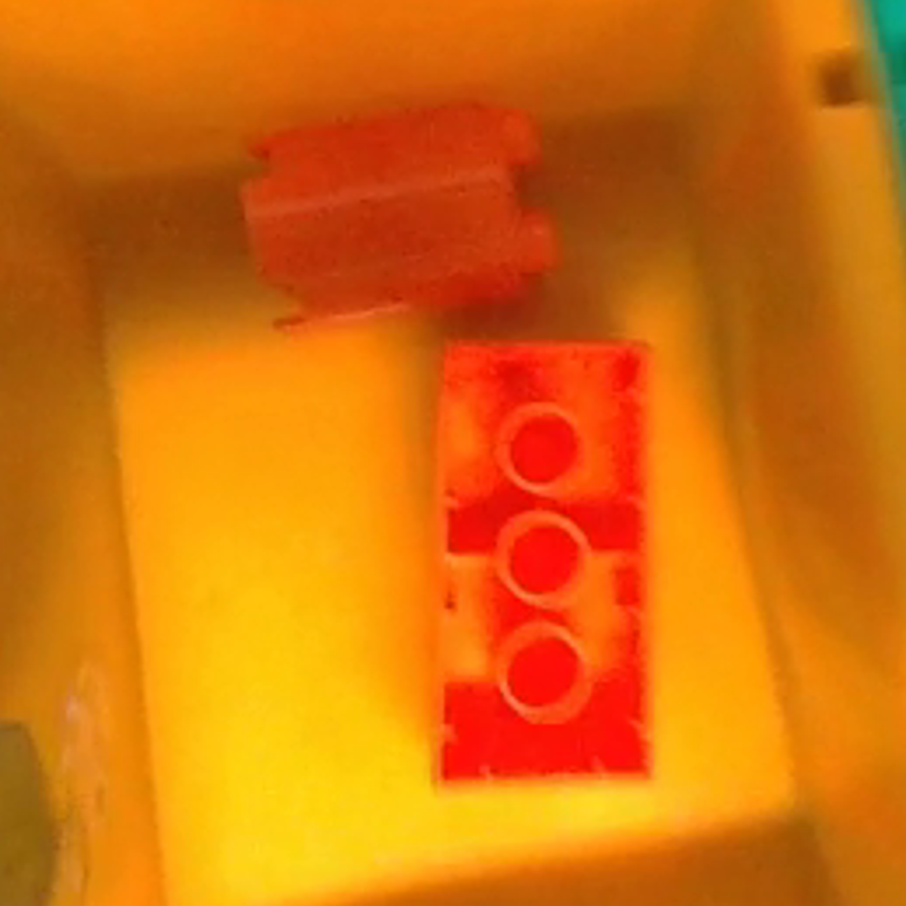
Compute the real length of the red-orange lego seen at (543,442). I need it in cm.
6 centimetres
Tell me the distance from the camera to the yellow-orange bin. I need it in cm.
21 centimetres
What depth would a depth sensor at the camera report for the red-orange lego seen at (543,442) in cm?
20 centimetres
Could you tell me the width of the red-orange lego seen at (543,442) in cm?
3 centimetres
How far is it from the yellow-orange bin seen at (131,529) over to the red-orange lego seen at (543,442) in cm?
7 centimetres
